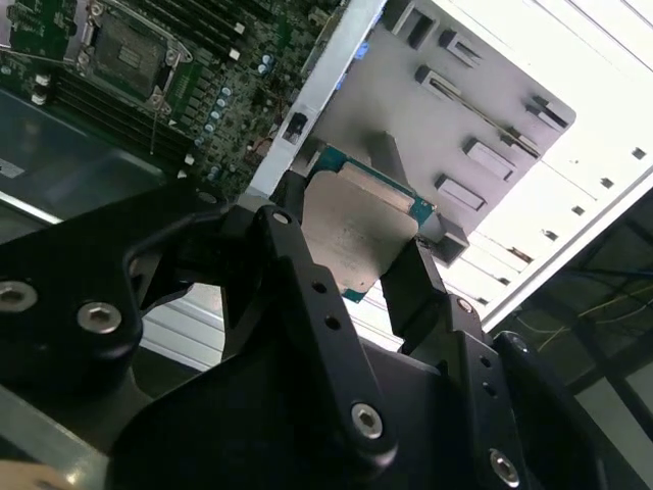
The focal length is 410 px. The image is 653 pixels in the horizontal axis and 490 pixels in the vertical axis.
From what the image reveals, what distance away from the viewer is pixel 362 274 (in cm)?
15.4

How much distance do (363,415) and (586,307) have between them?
70.68 inches

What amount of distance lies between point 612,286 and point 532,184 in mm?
1349

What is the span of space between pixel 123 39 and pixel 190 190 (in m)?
0.345

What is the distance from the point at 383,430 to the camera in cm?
6.1

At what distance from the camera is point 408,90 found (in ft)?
1.287

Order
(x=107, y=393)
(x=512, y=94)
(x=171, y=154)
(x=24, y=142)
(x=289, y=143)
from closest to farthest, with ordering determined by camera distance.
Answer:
(x=107, y=393) → (x=289, y=143) → (x=24, y=142) → (x=512, y=94) → (x=171, y=154)

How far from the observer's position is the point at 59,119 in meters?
0.403

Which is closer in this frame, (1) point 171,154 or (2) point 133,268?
(2) point 133,268

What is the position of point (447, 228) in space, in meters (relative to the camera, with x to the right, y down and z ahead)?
(0.133, -0.016, 0.440)

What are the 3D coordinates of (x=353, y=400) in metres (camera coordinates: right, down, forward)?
(0.004, 0.025, 0.063)

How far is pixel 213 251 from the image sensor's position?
0.103m

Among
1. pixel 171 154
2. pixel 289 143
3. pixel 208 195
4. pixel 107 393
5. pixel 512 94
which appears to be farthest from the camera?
pixel 171 154

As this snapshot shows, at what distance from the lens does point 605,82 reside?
389 millimetres

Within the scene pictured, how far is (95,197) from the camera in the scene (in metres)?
0.350

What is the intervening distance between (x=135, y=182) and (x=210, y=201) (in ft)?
1.112

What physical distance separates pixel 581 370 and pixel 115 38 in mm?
2036

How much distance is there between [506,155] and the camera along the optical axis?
0.421 m

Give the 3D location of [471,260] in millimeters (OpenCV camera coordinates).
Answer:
(183, 22, 501)

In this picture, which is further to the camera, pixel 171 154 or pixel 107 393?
pixel 171 154

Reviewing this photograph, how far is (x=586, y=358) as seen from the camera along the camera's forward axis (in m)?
1.703

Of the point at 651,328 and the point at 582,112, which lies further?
the point at 651,328

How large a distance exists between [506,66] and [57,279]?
0.417m
